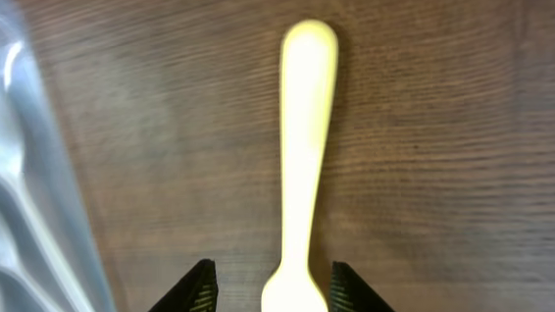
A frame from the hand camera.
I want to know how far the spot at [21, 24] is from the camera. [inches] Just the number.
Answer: 6.1
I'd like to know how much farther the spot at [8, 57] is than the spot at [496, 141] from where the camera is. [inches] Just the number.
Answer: 1.4
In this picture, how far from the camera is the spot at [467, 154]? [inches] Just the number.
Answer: 5.1
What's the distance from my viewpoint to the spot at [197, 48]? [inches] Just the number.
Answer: 5.6
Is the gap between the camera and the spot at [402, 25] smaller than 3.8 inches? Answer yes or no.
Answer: no
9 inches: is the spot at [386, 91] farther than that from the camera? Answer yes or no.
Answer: no
